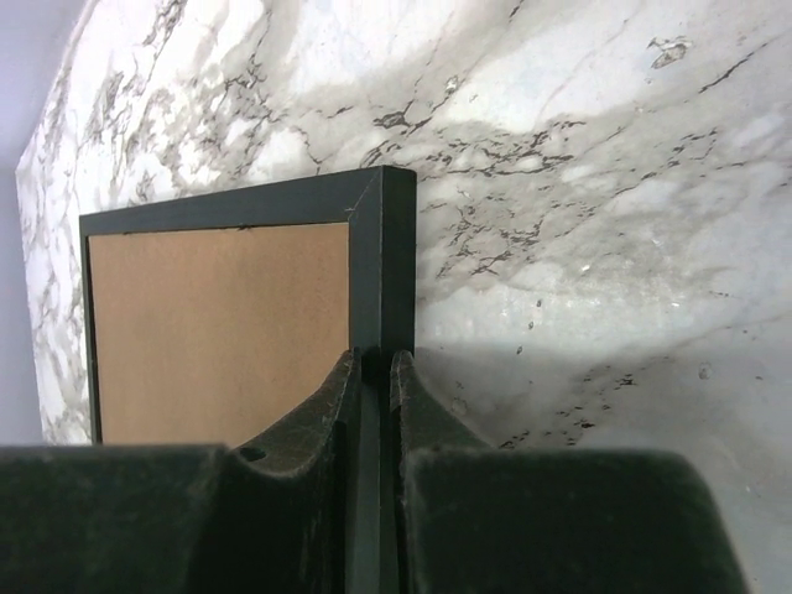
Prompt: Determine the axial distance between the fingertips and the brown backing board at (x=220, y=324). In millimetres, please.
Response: Approximately 61 millimetres.

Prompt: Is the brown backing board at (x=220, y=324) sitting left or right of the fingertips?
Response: Left, that's it.

